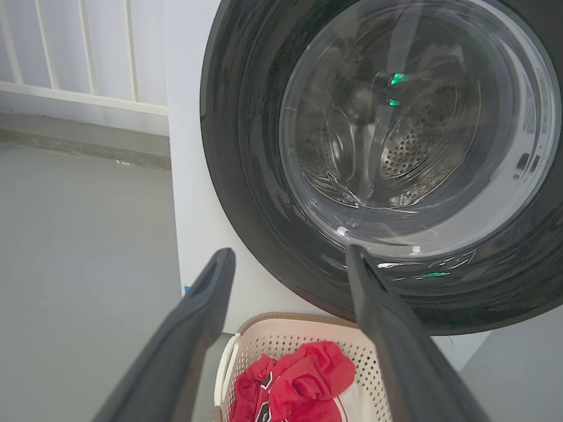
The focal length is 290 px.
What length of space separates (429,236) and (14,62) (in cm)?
156.7

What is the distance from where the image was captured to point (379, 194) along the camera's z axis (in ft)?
1.445

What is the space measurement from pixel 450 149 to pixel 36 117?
5.518ft

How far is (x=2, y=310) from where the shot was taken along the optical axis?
0.617 m

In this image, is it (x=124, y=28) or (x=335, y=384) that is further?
(x=124, y=28)

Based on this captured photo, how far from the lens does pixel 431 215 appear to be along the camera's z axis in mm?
430

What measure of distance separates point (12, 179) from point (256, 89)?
1.155 meters

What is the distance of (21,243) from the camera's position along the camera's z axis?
2.592 ft

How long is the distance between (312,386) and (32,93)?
1491 mm

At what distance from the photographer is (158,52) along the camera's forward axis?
1.058 meters

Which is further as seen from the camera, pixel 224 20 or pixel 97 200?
pixel 97 200

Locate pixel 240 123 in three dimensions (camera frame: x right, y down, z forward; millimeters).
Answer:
(-51, -107, 364)

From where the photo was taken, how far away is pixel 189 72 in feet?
1.191

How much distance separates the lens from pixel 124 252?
0.812 m

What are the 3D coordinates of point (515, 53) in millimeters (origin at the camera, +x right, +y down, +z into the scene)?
(261, -177, 303)

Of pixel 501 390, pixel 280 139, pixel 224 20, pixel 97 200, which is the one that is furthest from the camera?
pixel 97 200

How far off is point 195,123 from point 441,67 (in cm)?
31.7

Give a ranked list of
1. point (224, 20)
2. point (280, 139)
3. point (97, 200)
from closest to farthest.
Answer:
point (224, 20)
point (280, 139)
point (97, 200)

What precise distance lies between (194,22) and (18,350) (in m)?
0.647

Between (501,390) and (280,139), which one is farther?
(501,390)

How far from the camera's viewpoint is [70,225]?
0.884m

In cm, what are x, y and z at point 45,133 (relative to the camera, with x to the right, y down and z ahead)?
(-96.4, -31.5, 121.8)

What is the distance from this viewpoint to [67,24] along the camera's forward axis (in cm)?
105.1
